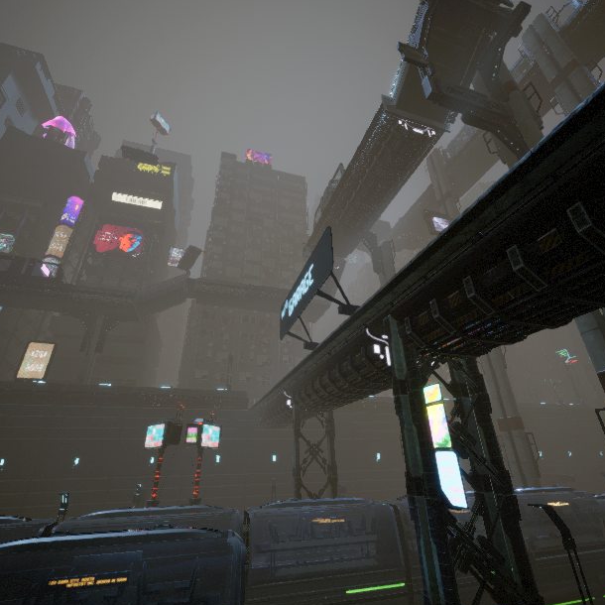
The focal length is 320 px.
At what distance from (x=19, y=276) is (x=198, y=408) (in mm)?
23782

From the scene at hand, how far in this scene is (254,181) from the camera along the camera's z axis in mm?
64281

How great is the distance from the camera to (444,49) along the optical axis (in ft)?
69.3

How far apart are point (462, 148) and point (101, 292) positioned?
46597 millimetres

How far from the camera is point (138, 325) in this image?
44.8m

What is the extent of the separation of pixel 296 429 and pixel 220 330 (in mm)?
29608

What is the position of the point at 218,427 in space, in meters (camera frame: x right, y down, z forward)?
(-5.90, 8.81, 22.40)

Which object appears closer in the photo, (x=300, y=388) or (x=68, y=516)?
(x=300, y=388)

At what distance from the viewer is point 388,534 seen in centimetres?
1773

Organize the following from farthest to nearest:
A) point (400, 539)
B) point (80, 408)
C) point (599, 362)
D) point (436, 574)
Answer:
point (80, 408)
point (400, 539)
point (599, 362)
point (436, 574)

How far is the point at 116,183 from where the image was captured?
177 feet

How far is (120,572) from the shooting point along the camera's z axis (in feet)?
27.7

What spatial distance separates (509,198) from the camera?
6918 mm

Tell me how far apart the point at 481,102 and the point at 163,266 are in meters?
54.5

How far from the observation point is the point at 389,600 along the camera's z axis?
15570 mm

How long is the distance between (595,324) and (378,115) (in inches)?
755

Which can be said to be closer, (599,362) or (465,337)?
(465,337)

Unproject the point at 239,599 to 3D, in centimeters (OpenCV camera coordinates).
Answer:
(-176, 829, 895)

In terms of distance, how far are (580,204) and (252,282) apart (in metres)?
48.6

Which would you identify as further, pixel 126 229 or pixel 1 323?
pixel 126 229

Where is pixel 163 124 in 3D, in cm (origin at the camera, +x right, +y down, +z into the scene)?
(-2807, -3590, 6345)

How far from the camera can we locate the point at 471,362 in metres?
11.5

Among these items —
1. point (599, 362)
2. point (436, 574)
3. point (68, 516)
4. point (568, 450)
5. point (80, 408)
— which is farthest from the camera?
point (568, 450)
